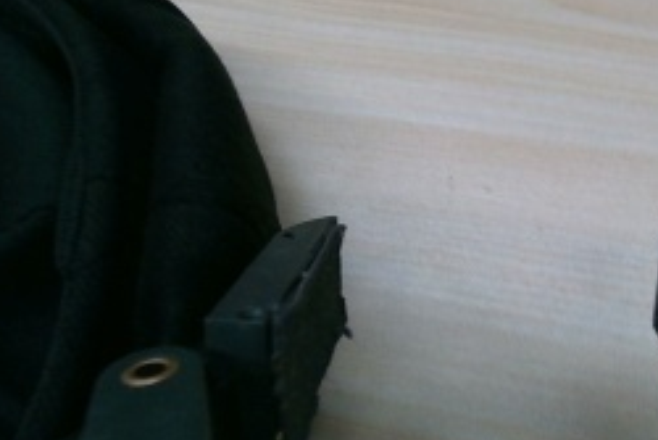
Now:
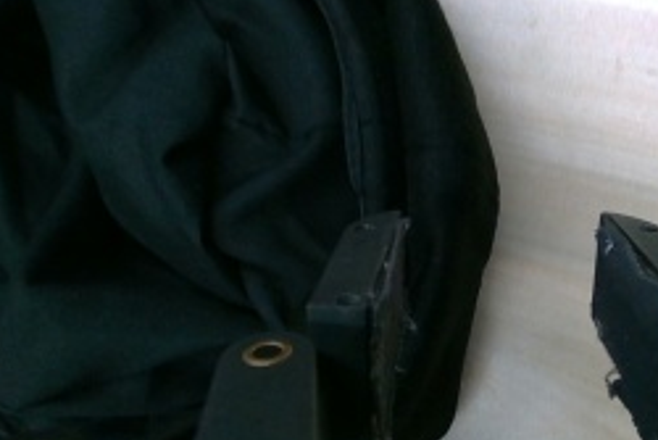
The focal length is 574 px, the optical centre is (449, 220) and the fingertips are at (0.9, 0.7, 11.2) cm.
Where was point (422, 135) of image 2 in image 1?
[170, 187]
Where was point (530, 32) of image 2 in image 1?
[353, 154]
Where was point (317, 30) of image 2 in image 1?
[60, 92]
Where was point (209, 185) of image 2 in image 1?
out of view
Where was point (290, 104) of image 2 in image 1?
[12, 192]
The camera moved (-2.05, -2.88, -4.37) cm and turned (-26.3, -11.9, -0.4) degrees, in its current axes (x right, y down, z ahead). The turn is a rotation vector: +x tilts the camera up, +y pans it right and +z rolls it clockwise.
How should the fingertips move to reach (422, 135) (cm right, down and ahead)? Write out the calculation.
Match in image 1: (170, 187)
Lens distortion: small
Without the rotation = (170, 187) rotated by (26.3, 11.9, 0.4) degrees = (281, -93)
Shift in y = -93 - 135 = -228 px
Pixels from centre = -93 - 220 = -313 px
Depth = (focal length * move down - pixels from centre * move ahead) / shift = (574 * (-2.88) - (-313) * (-4.37)) / (-228) = (-1653.12 - 1367.81) / (-228) = -3020.93 / (-228) = 13.2 cm
Right of the camera = (x - centre x) * depth / focal length = (422 - 449) * 13.2 / 574 = -0.6 cm
Down from the camera = (y - centre y) * depth / focal length = (135 - 220) * 13.2 / 574 = -2.0 cm
From the fingertips = (right, down, depth) - fingertips = (-0.6, -2.0, 13.2) - (0.9, 0.7, 11.2) = (-1.5, -2.7, 2.0) cm
Between the fingers? no
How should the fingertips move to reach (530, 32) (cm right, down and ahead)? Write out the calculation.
Match in image 1: (353, 154)
Lens distortion: small
Without the rotation = (353, 154) rotated by (26.3, 11.9, 0.4) degrees = (471, -149)
Shift in y = -149 - 32 = -181 px
Pixels from centre = -149 - 220 = -369 px
Depth = (focal length * move down - pixels from centre * move ahead) / shift = (574 * (-2.88) - (-369) * (-4.37)) / (-181) = (-1653.12 - 1612.53) / (-181) = -3265.65 / (-181) = 18.0 cm
Right of the camera = (x - centre x) * depth / focal length = (530 - 449) * 18.0 / 574 = 2.5 cm
Down from the camera = (y - centre y) * depth / focal length = (32 - 220) * 18.0 / 574 = -5.9 cm
From the fingertips = (right, down, depth) - fingertips = (2.5, -5.9, 18.0) - (0.9, 0.7, 11.2) = (1.6, -6.6, 6.8) cm
Between the fingers? no
